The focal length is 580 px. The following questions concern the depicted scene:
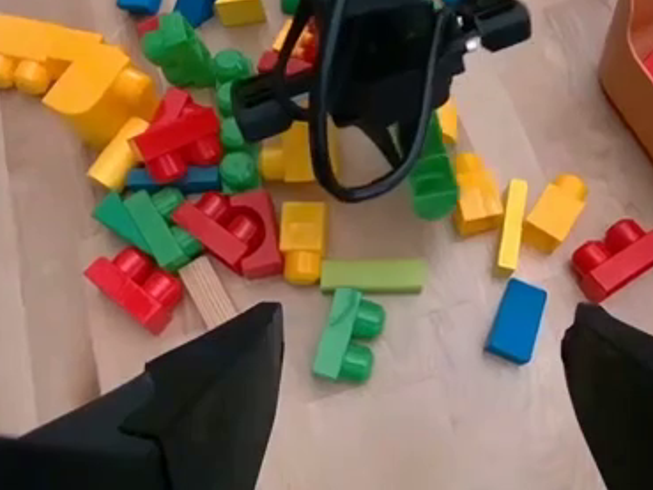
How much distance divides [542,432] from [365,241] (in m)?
0.190

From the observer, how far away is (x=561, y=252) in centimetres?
43.2

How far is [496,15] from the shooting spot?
1.032 ft

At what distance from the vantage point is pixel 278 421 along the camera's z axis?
1.370 feet

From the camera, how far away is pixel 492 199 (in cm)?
42.0

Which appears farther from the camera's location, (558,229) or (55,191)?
(55,191)

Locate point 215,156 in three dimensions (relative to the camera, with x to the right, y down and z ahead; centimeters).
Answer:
(-8.6, -6.9, 45.3)

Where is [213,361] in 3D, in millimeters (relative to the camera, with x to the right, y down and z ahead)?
(-15, 16, 78)

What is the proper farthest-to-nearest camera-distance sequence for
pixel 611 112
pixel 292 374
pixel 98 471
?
1. pixel 611 112
2. pixel 292 374
3. pixel 98 471

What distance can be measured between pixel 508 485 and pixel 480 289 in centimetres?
13.8

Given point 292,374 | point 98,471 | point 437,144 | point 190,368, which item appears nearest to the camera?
point 98,471

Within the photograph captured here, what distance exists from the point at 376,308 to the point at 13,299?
283mm

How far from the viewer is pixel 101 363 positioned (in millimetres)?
444

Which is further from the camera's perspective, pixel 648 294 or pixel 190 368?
pixel 648 294

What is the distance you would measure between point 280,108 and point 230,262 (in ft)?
0.462

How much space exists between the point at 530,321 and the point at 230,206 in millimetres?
237

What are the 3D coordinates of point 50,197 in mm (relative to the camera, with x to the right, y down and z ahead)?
(-226, -40, 490)

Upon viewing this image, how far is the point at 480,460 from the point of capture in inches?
15.55

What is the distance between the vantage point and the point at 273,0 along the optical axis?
531 mm

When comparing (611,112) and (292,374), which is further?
(611,112)

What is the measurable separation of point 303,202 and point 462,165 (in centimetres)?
12.6

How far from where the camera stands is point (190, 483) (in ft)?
0.218

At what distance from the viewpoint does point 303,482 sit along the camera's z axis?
15.89 inches
